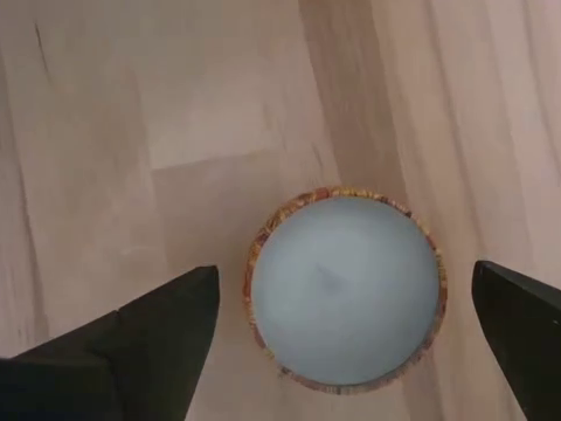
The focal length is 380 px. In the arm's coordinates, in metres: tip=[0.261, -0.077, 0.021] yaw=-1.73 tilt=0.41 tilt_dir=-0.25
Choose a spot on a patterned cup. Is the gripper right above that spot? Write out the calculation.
Patterned cup: at (343, 290)
Going straight down, the gripper lands at: (348, 276)
Offset right in the image ~ -0.001 m
Offset up in the image ~ -0.004 m
Image right, in the arm's axes = (cos(yaw), sin(yaw)) = (cos(-1.73), sin(-1.73)) = (-0.159, -0.987)
Image up, in the arm's axes = (-sin(yaw), cos(yaw)) = (0.987, -0.159)
Move = offset right * image right + offset up * image up = -0.001 * (-0.159, -0.987) + (-0.004) * (0.987, -0.159) = (-0.004, 0.002) m
New position = tip + move = (0.261, -0.077) + (-0.004, 0.002) = (0.257, -0.075) m
Distance to move = sqrt((-0.004)**2 + 0.002**2) = 0.004 m
Lined up (within 0.02 m)? 0.004 < 0.02, so yes
